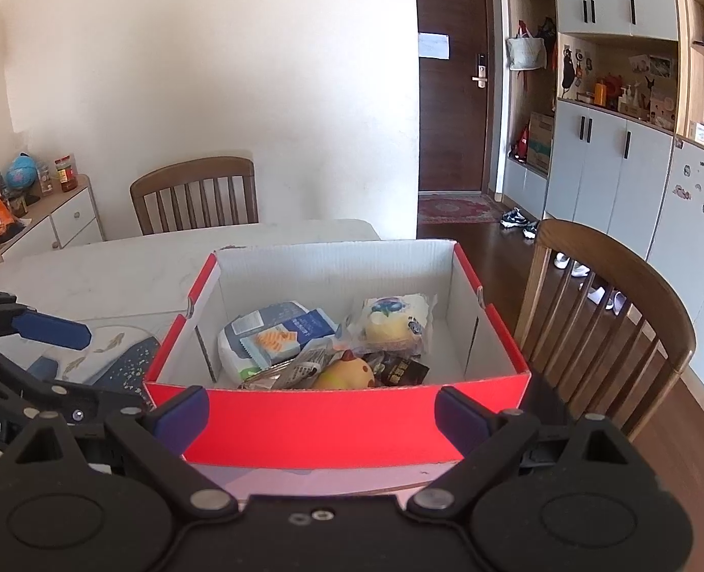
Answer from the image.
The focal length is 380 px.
- How far are the yellow toy near (347, 374) and the point at (320, 164) from each other?
- I'd say 1172mm.
- How far are the red box near (332, 432) and the point at (461, 45) from each other?
- I'd say 3168mm.
- How far are the dark packet near (400, 371) and the point at (345, 477) from each other?
- I'd say 114mm.
- How far are the point at (439, 122) and the point at (258, 190) from each other?
- I'd say 2088mm.
- How far are the point at (606, 194) and the point at (526, 348) from each other?
- I'd say 1484mm.
